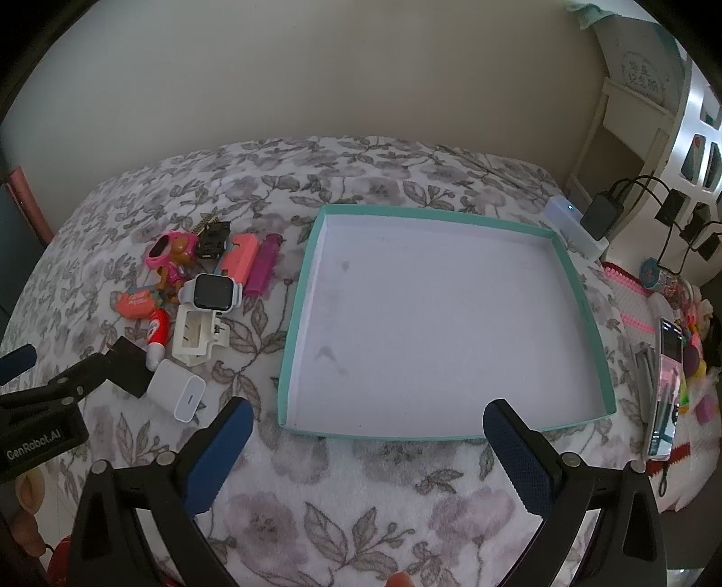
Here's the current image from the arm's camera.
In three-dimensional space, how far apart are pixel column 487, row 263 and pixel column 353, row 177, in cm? 21.8 centimeters
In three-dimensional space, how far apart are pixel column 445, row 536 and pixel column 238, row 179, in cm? 52.6 centimeters
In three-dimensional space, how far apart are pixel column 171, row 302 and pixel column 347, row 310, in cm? 20.2 centimeters
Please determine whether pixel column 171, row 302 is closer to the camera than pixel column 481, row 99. Yep
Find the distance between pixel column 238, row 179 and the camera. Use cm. 38.1 centimeters
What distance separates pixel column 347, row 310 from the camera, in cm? 25.2 centimeters
